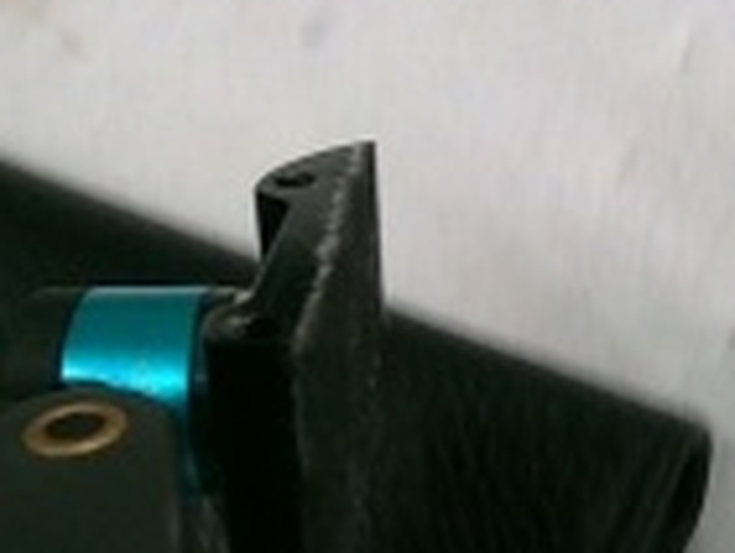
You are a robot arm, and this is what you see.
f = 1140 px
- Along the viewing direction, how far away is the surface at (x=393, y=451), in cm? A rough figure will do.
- 12 centimetres.
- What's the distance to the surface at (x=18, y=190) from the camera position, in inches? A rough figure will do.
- 6 inches.
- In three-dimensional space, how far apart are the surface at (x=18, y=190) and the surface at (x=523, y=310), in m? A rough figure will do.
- 0.07 metres.
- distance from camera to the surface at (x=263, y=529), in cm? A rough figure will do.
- 8 centimetres.
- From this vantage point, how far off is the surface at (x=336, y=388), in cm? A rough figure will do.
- 9 centimetres.
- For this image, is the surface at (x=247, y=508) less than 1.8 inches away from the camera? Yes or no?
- No.
